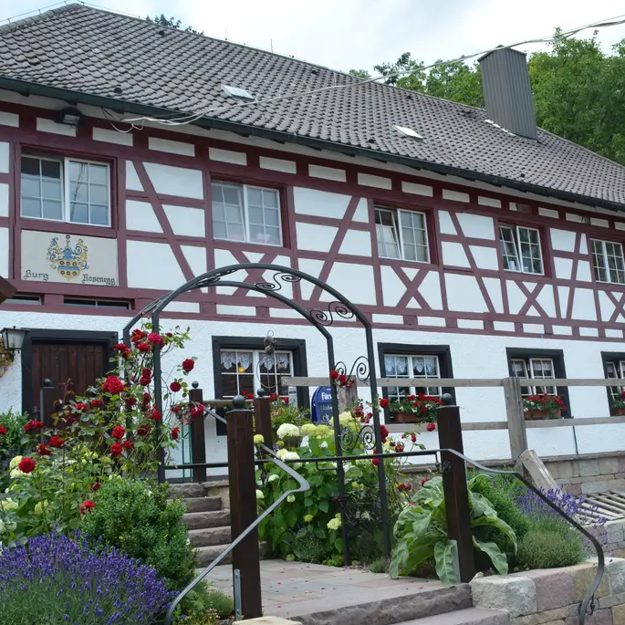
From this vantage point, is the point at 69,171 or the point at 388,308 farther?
the point at 388,308

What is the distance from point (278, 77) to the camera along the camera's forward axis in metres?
15.7

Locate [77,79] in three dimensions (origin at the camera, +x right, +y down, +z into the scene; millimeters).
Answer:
(-2946, -2912, 10616)

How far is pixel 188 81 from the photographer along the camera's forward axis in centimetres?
1273

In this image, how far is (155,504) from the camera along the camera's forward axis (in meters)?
4.92

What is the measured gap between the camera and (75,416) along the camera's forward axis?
378 inches

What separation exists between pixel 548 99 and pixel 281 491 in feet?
68.7

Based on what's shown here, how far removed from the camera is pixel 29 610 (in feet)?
12.9

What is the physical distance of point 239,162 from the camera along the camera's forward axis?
12.0 meters

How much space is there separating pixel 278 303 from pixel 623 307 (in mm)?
7914

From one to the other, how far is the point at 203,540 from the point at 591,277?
1112 centimetres

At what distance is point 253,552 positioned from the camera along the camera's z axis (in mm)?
4841

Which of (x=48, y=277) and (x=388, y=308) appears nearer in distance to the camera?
(x=48, y=277)

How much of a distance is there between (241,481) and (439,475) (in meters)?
2.55

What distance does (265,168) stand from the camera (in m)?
12.2

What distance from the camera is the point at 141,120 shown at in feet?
35.2

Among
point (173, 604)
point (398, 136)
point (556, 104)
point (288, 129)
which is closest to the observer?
point (173, 604)

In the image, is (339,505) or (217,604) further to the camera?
(339,505)

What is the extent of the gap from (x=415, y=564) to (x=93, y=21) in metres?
11.1

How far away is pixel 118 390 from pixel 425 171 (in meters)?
9.17

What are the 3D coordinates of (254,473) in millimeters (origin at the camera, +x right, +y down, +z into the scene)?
(-340, 935, 4941)

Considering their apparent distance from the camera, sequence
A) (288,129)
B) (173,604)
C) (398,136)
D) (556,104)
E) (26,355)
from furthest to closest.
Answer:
1. (556,104)
2. (398,136)
3. (288,129)
4. (26,355)
5. (173,604)

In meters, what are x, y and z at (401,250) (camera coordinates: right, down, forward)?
(1.41, -0.99, 13.56)
